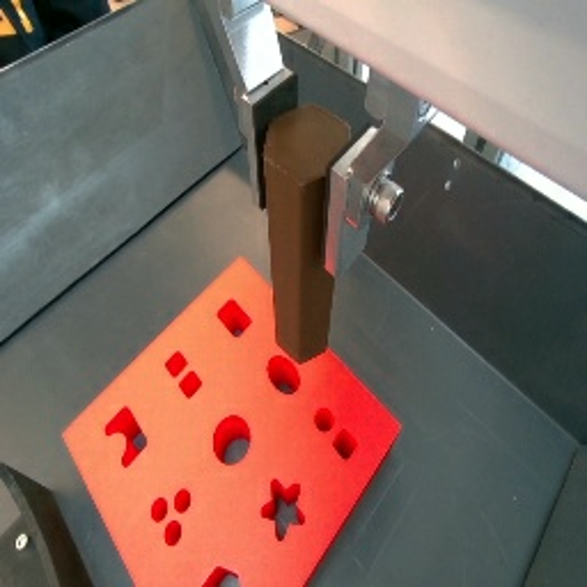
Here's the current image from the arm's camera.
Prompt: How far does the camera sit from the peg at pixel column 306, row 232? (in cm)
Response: 13.3

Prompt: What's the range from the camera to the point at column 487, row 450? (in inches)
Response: 14.5

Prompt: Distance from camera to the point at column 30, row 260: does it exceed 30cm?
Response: yes

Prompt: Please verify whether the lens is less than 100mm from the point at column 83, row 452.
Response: no

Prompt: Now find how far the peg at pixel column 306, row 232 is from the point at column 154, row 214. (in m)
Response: 0.444

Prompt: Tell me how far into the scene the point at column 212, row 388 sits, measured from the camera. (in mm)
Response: 355

